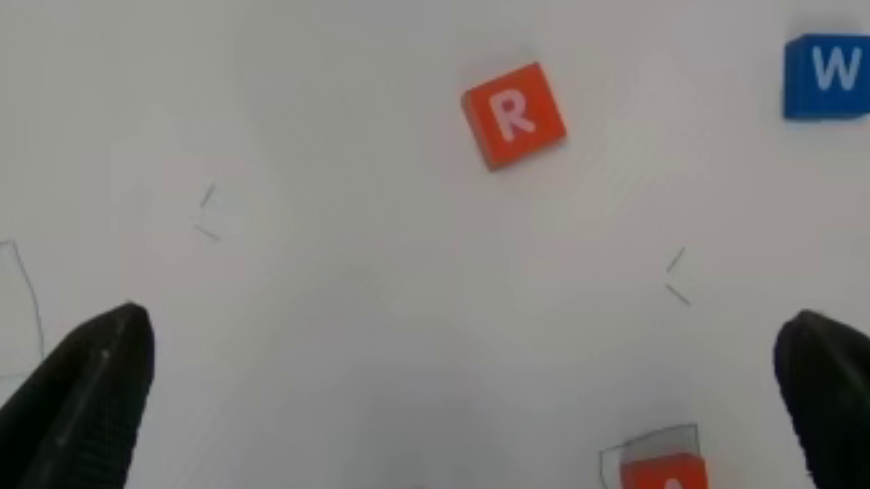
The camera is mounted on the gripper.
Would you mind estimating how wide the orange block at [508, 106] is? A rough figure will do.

Approximately 3 cm

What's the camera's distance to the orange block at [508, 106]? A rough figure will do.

Approximately 31 cm

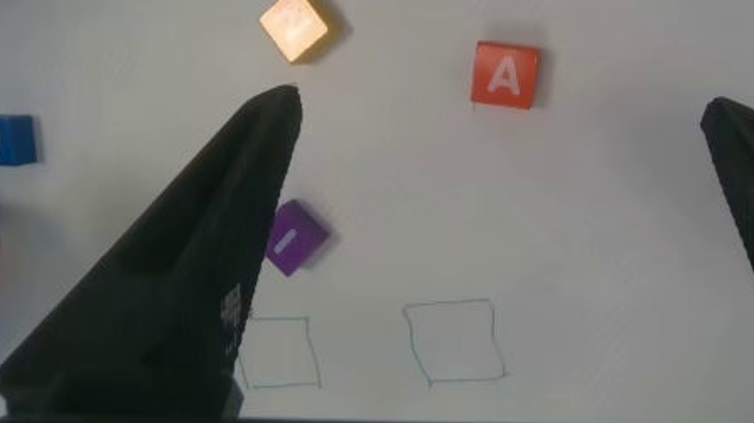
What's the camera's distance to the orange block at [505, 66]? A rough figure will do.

Approximately 26 cm

